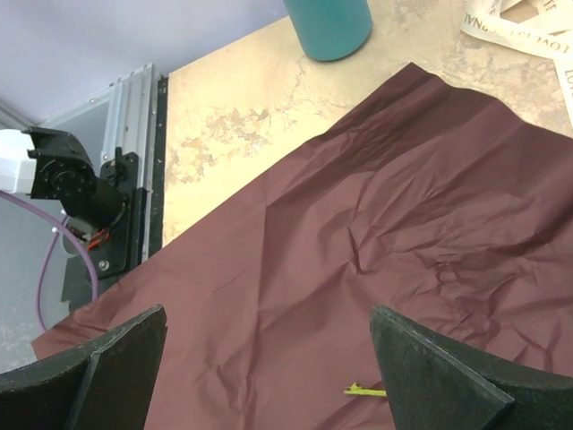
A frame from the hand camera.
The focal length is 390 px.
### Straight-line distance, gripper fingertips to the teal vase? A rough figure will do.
43 centimetres

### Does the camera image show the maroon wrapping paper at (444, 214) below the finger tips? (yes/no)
No

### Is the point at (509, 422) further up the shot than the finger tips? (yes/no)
No

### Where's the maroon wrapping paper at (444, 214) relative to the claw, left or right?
Right

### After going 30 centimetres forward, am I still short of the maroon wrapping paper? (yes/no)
No

